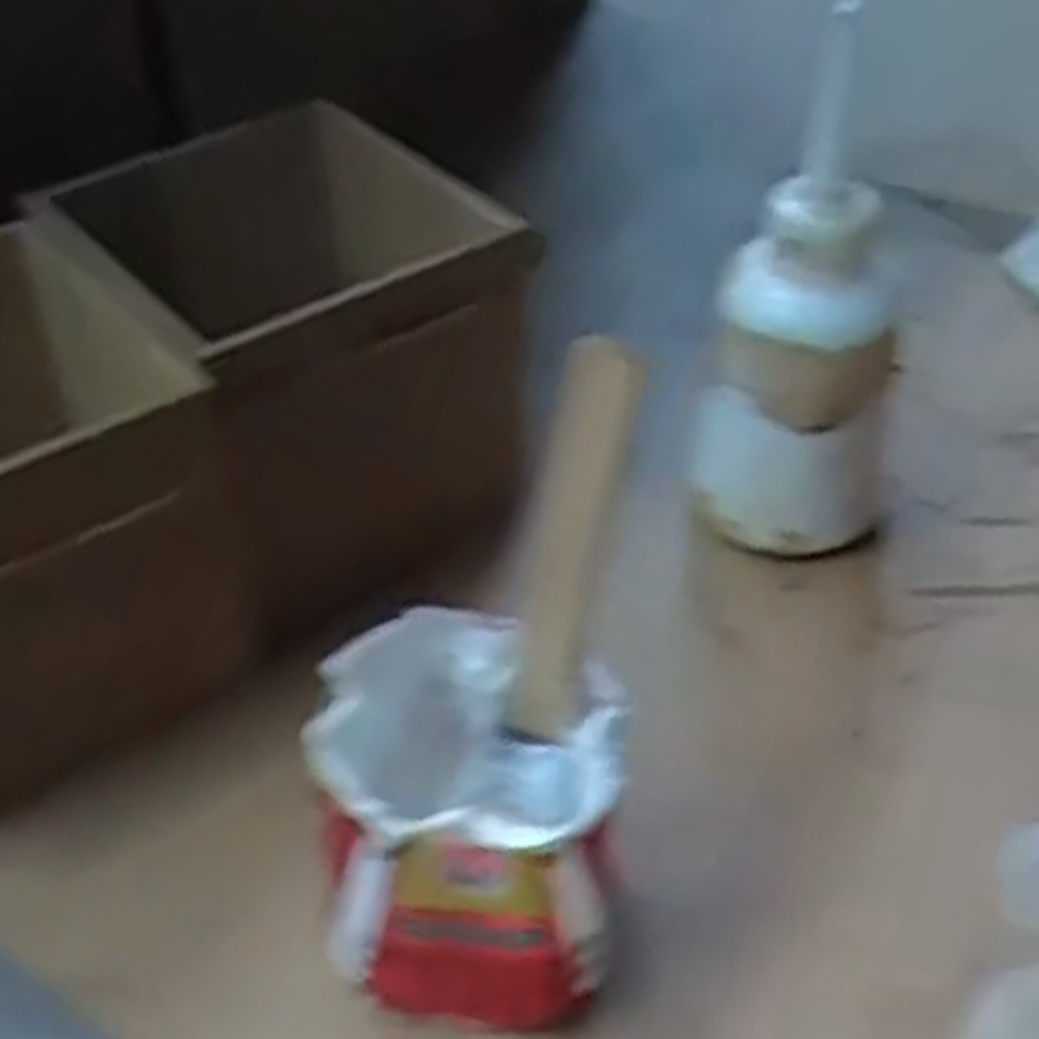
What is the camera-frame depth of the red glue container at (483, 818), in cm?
34.8
